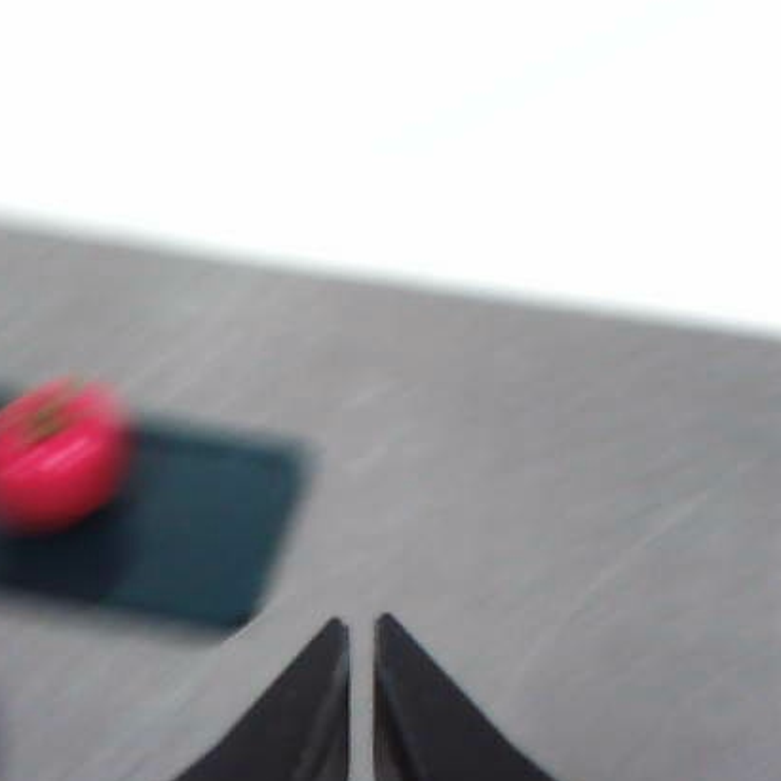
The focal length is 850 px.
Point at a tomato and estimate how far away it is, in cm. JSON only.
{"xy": [48, 457], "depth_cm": 46.4}
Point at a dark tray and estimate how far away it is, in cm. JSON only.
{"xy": [183, 546], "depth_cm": 50.1}
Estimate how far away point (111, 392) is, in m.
0.627
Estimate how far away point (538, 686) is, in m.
0.447
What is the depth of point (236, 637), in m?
0.455
